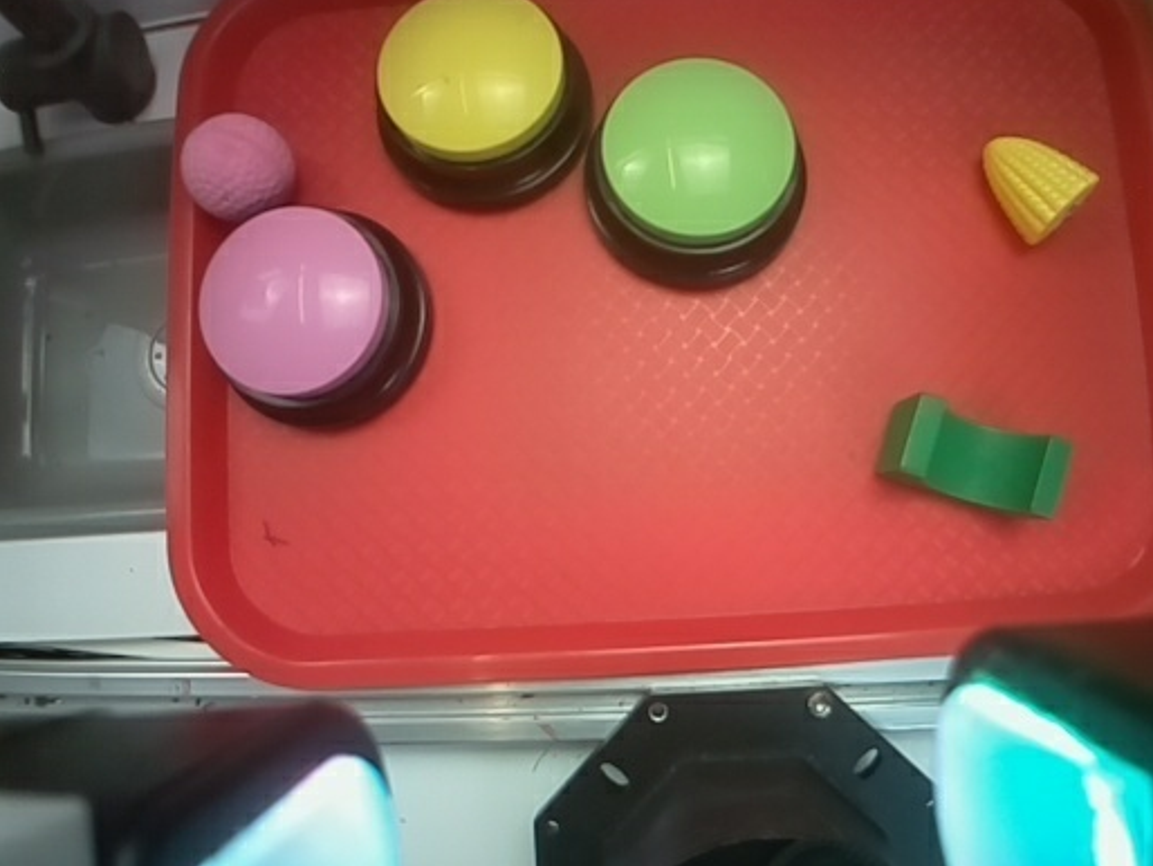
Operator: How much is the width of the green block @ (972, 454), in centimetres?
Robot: Something like 3.1 cm.
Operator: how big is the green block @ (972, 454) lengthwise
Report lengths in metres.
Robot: close to 0.070 m
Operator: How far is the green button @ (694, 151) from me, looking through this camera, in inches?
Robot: The green button @ (694, 151) sits about 10.6 in away.
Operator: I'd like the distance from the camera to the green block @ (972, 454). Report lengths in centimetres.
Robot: It's roughly 28.7 cm from the lens.
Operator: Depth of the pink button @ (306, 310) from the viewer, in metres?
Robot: The camera is 0.261 m from the pink button @ (306, 310).
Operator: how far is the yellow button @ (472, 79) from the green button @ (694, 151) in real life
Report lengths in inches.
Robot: Best guess: 3.4 in.
